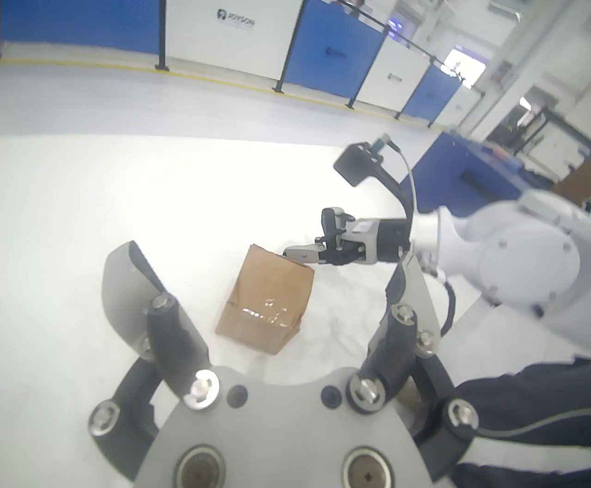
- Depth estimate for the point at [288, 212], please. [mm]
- Seen from the camera, the point at [288, 212] lies at a depth of 455 mm.
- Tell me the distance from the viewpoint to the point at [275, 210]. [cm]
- From the lens, the point at [275, 210] is about 44.7 cm away.
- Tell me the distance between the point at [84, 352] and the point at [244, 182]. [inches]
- As the crow flies, the point at [84, 352] to the point at [244, 182] is 14.6 in.
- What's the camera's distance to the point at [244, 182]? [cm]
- Measured from the camera, the point at [244, 182] is 46.8 cm away.
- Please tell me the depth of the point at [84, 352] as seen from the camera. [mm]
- The point at [84, 352] appears at a camera distance of 207 mm.
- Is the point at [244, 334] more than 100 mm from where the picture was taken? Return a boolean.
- true
